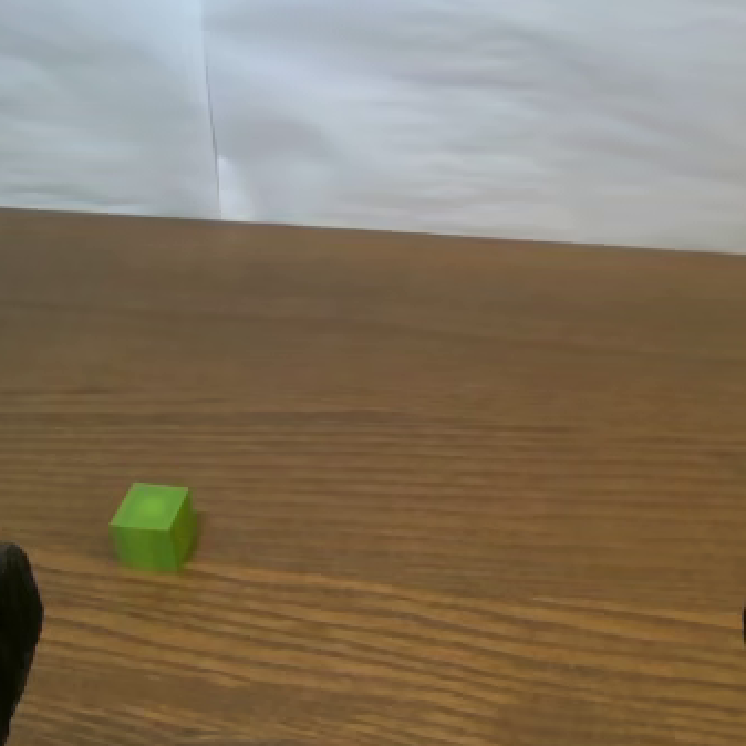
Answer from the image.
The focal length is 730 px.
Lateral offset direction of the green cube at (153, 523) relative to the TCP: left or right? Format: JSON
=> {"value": "left"}
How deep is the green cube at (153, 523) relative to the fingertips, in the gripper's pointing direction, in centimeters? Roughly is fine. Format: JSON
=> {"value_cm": 16}
